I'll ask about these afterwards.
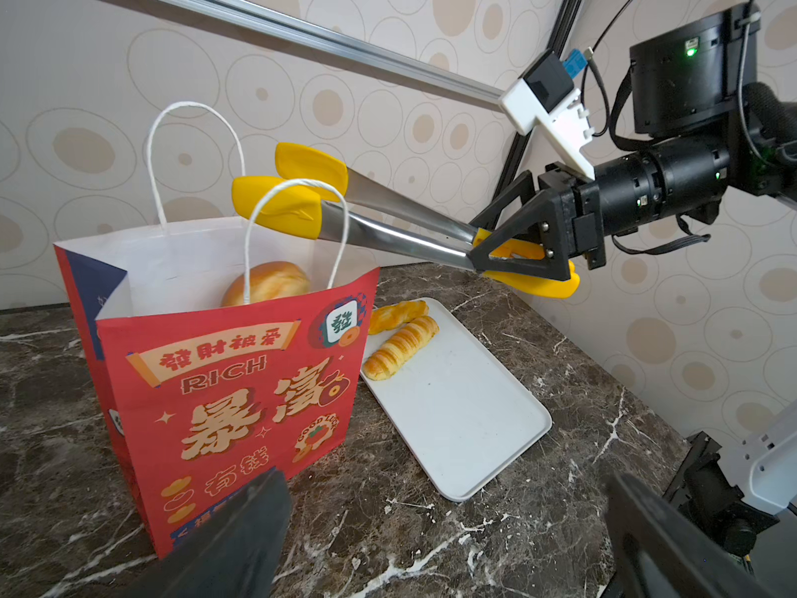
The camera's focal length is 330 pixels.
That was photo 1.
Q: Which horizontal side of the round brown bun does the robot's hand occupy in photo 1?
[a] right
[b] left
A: [a] right
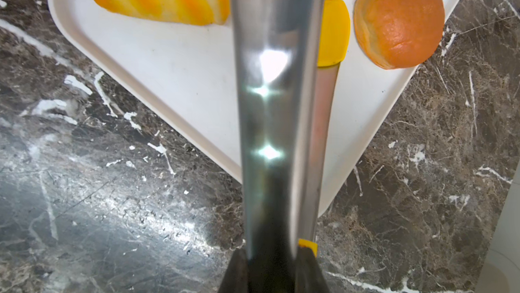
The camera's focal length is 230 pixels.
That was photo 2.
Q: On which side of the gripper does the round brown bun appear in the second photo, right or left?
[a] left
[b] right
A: [b] right
